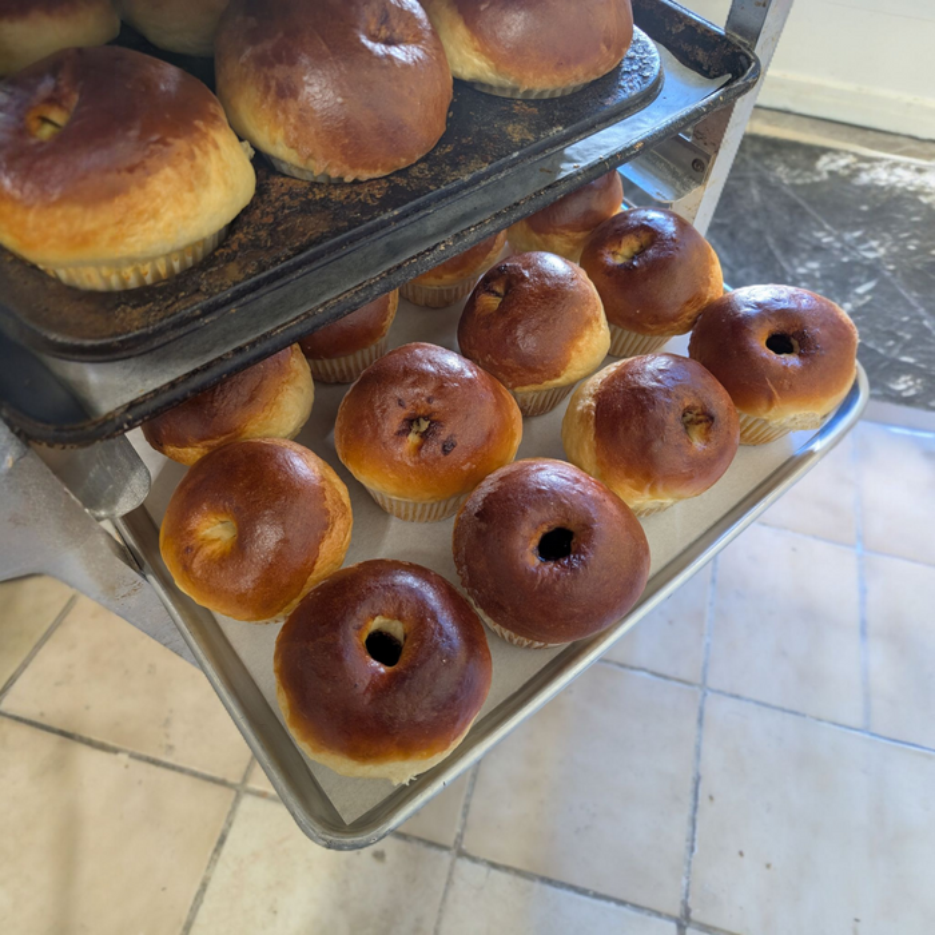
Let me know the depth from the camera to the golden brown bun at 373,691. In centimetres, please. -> 49 cm.
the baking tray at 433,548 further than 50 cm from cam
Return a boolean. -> True
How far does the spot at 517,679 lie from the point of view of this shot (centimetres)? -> 57 cm.
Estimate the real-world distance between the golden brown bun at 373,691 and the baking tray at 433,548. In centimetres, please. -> 14 cm.
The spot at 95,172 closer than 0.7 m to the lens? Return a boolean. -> True
